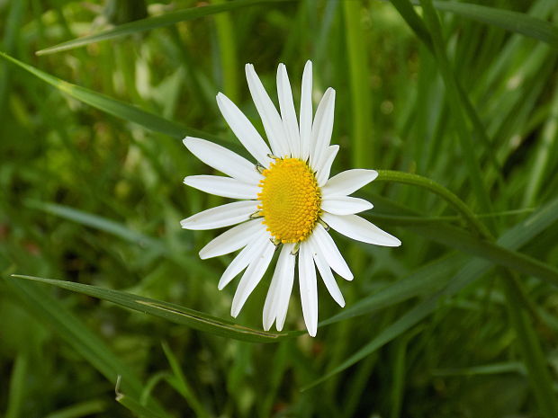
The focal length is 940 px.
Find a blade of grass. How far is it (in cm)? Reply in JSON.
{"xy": [168, 312], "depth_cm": 15.4}
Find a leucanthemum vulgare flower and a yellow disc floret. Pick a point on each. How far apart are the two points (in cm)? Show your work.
Leucanthemum vulgare flower: pixel (281, 199), depth ≈ 16.7 cm
Yellow disc floret: pixel (289, 200), depth ≈ 16.4 cm
Gap in the image plane ≈ 0.1 cm
Depth gap = 16.7 − 16.4 = 0.3 cm
Straight-line distance = √(gap in the image plane² + depth gap²) = √(0.1² + 0.3²) = 0.3 cm
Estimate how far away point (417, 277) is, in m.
0.179
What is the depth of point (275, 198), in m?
0.168
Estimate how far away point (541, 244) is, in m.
0.184
